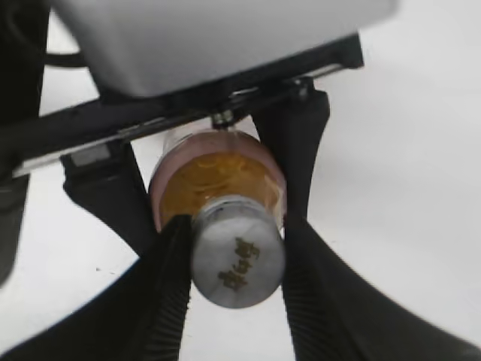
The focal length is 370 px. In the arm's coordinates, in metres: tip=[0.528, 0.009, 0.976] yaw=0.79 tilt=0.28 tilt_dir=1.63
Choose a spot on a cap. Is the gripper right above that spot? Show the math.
Cap: pixel (238, 261)
Spot straight below the gripper: (238, 244)
Error right in the image ~ -0.004 m
Error up in the image ~ 0.003 m
Image right, in the arm's axes = (cos(yaw), sin(yaw)) = (cos(0.79), sin(0.79)) = (0.704, 0.710)
Image up, in the arm's axes = (-sin(yaw), cos(yaw)) = (-0.710, 0.704)
Move = error right * image right + error up * image up = -0.004 * (0.704, 0.710) + 0.003 * (-0.710, 0.704) = (-0.005, -0.001) m
Target = tip + move = (0.528, 0.009) + (-0.005, -0.001) = (0.523, 0.008) m
Length of the move = sqrt((-0.005)**2 + (-0.001)**2) = 0.005 m
Lined up (within 0.02 m)? 0.005 < 0.02, so yes
